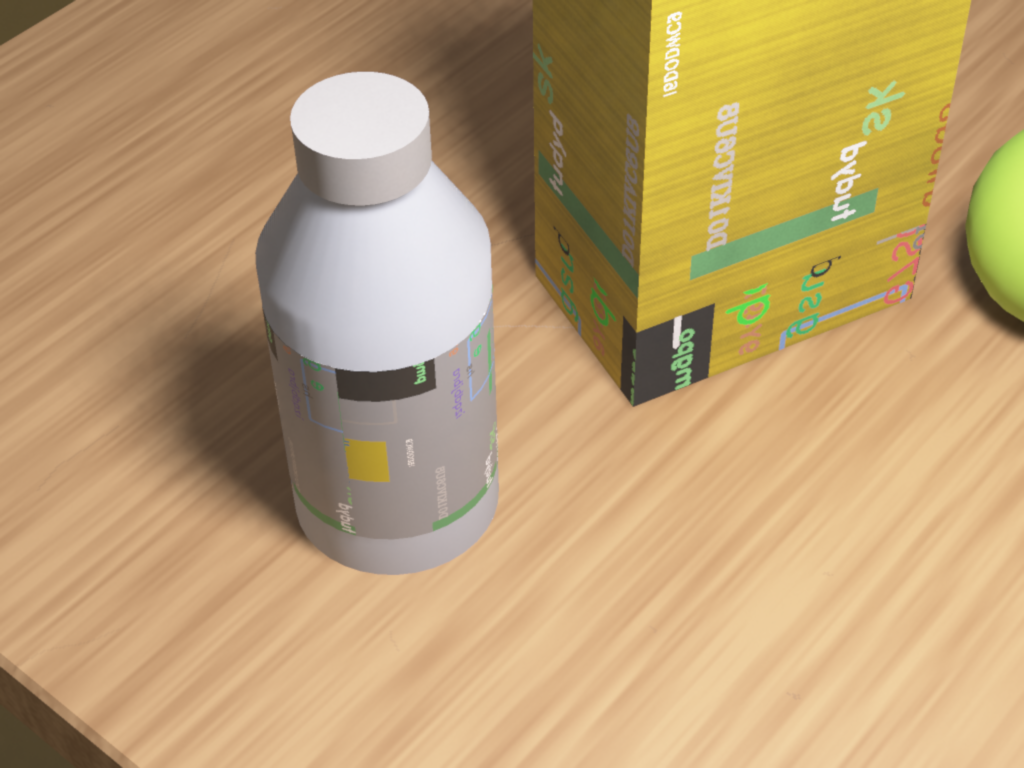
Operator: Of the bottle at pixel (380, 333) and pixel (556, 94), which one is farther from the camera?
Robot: pixel (556, 94)
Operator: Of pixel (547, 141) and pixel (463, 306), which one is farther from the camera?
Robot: pixel (547, 141)
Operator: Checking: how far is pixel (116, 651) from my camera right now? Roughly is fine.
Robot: 456 mm
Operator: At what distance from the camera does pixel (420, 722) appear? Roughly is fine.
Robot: 440 mm
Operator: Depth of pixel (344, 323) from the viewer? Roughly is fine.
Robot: 405 mm
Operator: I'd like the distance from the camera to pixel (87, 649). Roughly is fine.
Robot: 457 mm
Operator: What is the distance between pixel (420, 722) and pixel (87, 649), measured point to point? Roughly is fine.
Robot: 87 mm
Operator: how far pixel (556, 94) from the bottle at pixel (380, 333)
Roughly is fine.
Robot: 107 mm
